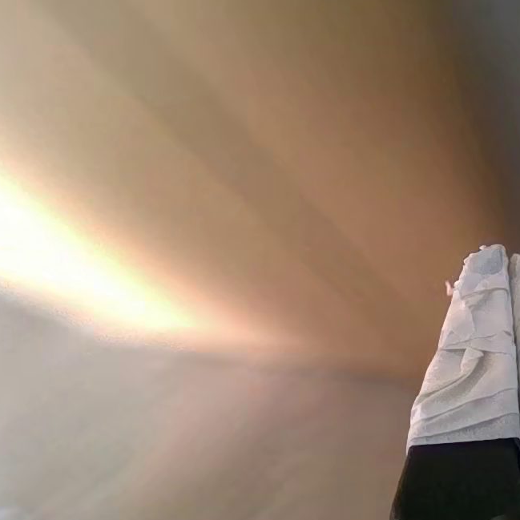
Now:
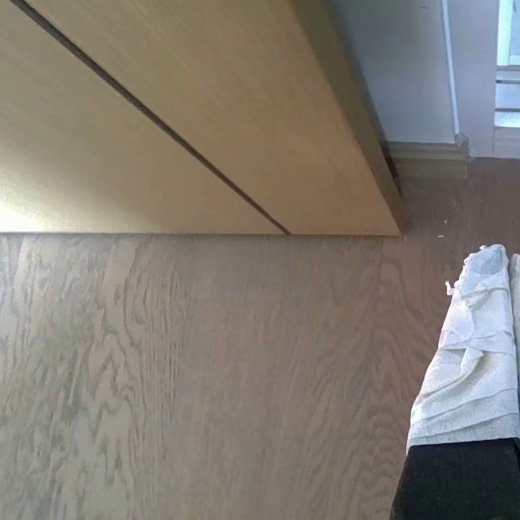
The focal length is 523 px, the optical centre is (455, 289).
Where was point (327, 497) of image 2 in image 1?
out of view
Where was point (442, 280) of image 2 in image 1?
out of view
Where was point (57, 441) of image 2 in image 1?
out of view
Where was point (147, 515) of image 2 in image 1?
out of view
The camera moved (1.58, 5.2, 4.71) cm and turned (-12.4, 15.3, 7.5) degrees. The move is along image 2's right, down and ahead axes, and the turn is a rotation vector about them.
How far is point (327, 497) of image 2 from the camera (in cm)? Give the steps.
In image 1: out of view, so can't triangulate
Estimated depth ≈ 65.5 cm
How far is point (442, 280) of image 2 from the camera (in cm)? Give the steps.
In image 1: out of view, so can't triangulate
Estimated depth ≈ 69.8 cm
